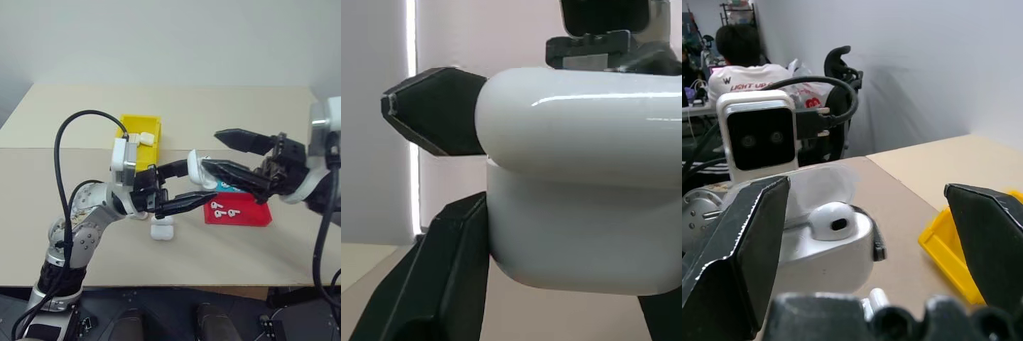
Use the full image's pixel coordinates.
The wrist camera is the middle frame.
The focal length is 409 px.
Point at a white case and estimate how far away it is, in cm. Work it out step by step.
Position in the image: (606, 190)
Opposite edges: (606, 293), (617, 73)
Apparent span = sqrt((617 - 606)**2 + (293 - 73)**2) = 220 px
Physical span ~ 4.9 cm
Distance = focal length * physical span / apparent span = 409 * 4.9 / 220 = 9.1 cm
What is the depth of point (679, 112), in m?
0.074
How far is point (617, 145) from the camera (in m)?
0.075
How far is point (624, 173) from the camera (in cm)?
7.8
